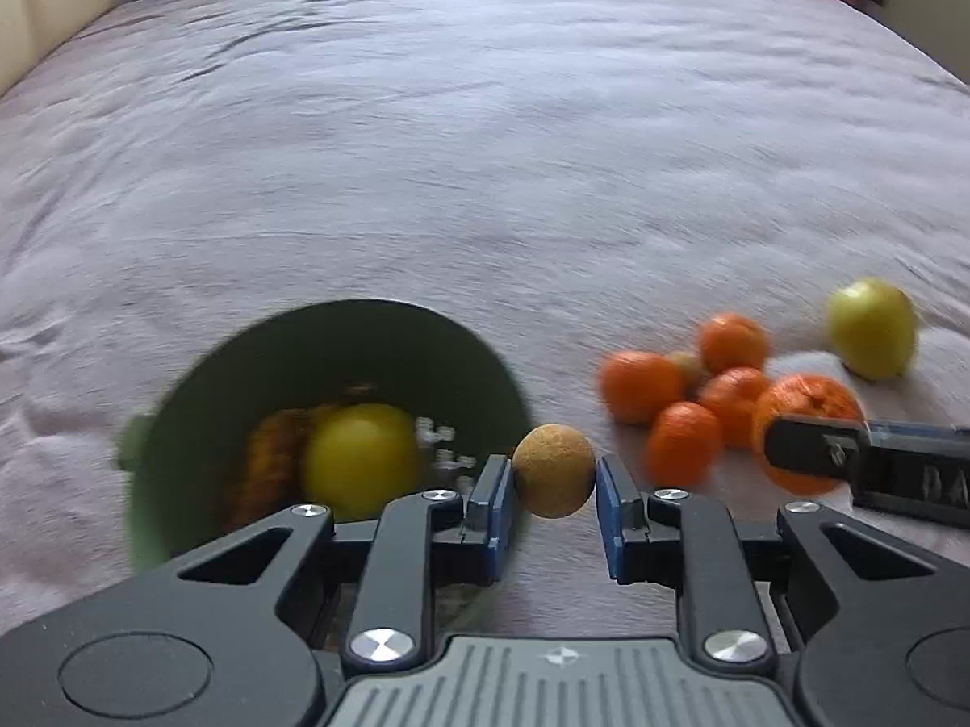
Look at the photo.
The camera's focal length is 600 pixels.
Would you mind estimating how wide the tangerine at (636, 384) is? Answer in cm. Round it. Around 5 cm across.
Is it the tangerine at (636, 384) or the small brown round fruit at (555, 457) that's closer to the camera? The small brown round fruit is closest.
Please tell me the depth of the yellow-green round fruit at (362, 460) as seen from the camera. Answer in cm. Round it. That's 27 cm.
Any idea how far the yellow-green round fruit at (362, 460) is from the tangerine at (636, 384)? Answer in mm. 154 mm or so.
